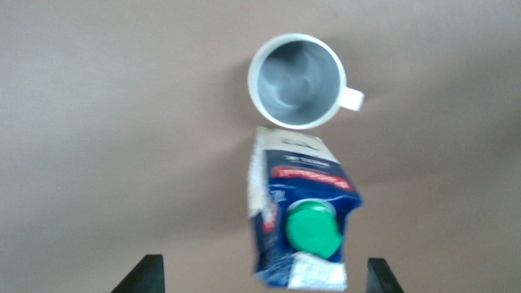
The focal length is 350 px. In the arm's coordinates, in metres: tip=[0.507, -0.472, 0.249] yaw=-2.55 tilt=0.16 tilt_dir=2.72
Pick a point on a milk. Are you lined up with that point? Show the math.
Milk: pixel (304, 204)
Spot straight below the gripper: (263, 211)
Error right in the image ≈ 0.028 m
Error up in the image ≈ 0.008 m
Image right, in the arm's axes = (cos(yaw), sin(yaw)) = (cos(-2.55), sin(-2.55)) = (-0.830, -0.558)
Image up, in the arm's axes = (-sin(yaw), cos(yaw)) = (0.558, -0.830)
Move = error right * image right + error up * image up = 0.028 * (-0.830, -0.558) + 0.008 * (0.558, -0.830) = (-0.019, -0.022) m
Goal = tip + move = (0.507, -0.472) + (-0.019, -0.022) = (0.488, -0.494) m
Distance to move = sqrt((-0.019)^2 + (-0.022)^2) = 0.029 m
Lined up (within 0.02 m)? 0.029 >= 0.02, so no
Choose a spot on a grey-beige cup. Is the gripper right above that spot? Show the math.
Grey-beige cup: pixel (296, 82)
Spot straight below the gripper: (263, 211)
Error right in the image ≈ 0.044 m
Error up in the image ≈ 0.080 m
Image right, in the arm's axes = (cos(yaw), sin(yaw)) = (cos(-2.55), sin(-2.55)) = (-0.830, -0.558)
Image up, in the arm's axes = (-sin(yaw), cos(yaw)) = (0.558, -0.830)
Move = error right * image right + error up * image up = 0.044 * (-0.830, -0.558) + 0.080 * (0.558, -0.830) = (0.008, -0.091) m
Goal = tip + move = (0.507, -0.472) + (0.008, -0.091) = (0.515, -0.563) m
Distance to move = sqrt(0.008^2 + (-0.091)^2) = 0.091 m
Lined up (within 0.02 m)? 0.091 >= 0.02, so no
